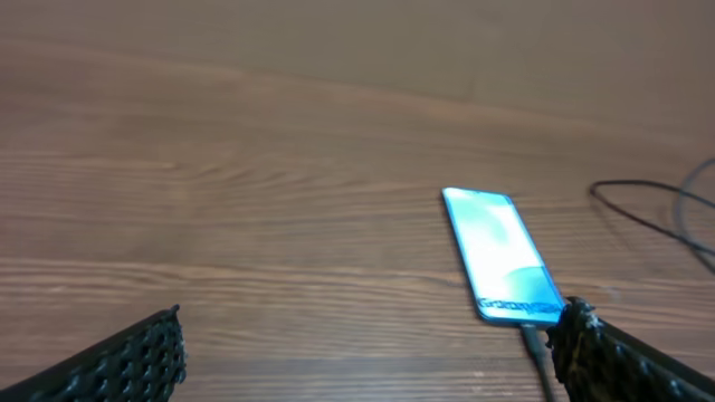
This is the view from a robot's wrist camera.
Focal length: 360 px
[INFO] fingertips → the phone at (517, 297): 229 mm.
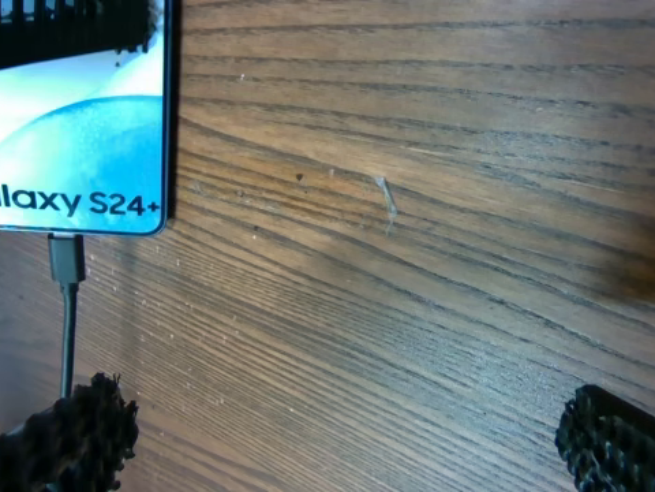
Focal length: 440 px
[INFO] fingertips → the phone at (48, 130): 158 mm.
